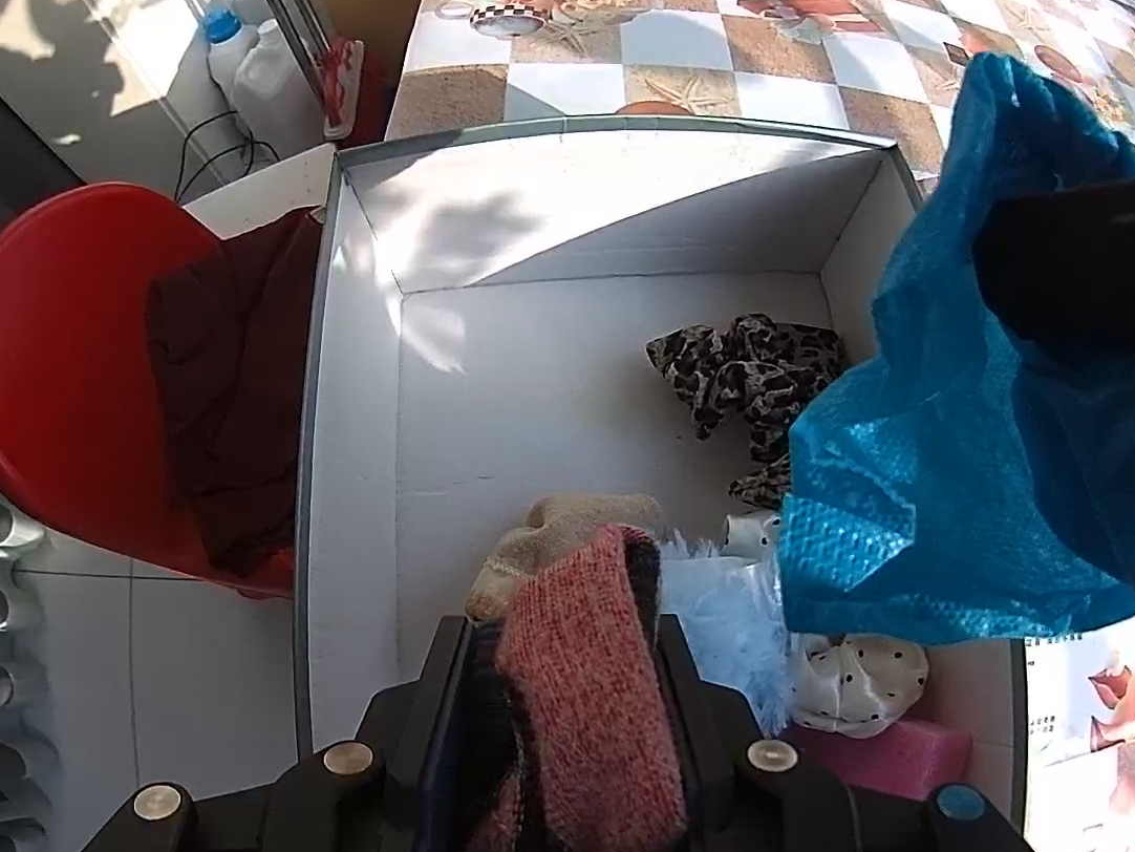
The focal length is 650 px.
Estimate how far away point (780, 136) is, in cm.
19.4
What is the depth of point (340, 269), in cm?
19.5
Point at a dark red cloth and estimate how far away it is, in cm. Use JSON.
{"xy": [230, 318], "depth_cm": 52.4}
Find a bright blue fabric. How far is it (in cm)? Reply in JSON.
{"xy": [981, 484], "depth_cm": 8.2}
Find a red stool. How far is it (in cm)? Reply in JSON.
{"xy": [55, 389], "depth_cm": 39.3}
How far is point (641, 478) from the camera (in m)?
0.261
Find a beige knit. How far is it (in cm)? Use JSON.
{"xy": [561, 522], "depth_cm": 21.8}
